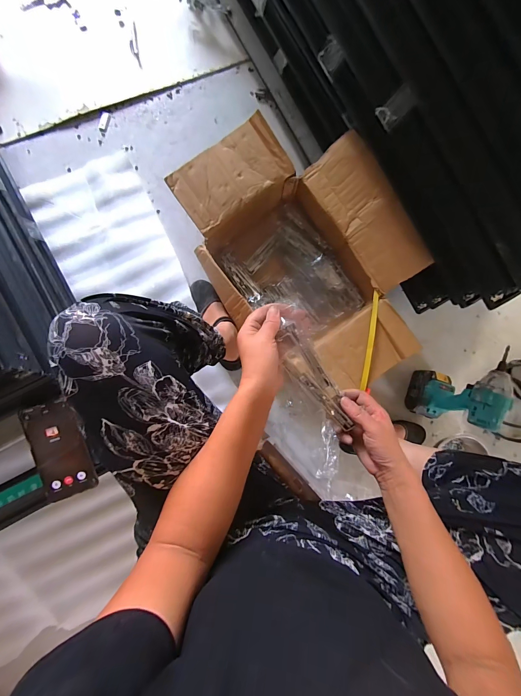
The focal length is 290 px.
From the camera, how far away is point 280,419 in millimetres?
810

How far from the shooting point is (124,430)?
31.9 centimetres

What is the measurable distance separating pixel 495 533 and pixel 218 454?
0.40m

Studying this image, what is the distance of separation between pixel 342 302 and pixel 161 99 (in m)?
0.76

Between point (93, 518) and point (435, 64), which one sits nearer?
point (435, 64)

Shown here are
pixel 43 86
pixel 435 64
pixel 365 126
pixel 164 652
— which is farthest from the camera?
pixel 43 86

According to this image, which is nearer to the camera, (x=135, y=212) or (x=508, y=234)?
(x=508, y=234)

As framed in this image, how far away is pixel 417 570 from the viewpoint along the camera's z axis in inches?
14.63

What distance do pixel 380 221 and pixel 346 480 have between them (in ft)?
2.19

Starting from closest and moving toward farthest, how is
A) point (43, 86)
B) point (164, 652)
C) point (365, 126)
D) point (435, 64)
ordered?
point (164, 652) < point (435, 64) < point (365, 126) < point (43, 86)

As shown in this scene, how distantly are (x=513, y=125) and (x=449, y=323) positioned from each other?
0.60m

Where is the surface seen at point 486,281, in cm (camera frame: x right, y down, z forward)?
(40.9, -12.0, 52.9)

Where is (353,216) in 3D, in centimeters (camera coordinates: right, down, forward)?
(21.7, -30.8, 68.2)

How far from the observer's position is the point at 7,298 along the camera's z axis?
42.7 cm

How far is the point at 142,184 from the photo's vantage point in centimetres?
79.5

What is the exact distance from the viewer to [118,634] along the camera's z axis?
21.5cm

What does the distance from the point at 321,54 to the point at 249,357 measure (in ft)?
2.10

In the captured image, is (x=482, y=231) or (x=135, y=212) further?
(x=135, y=212)

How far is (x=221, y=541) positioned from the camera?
14.15 inches

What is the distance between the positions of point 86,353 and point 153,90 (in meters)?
0.90

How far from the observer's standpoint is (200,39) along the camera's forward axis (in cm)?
81.9

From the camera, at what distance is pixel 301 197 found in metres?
0.77

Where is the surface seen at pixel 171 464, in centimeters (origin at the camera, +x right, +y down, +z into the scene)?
(-10.7, 13.9, 35.0)
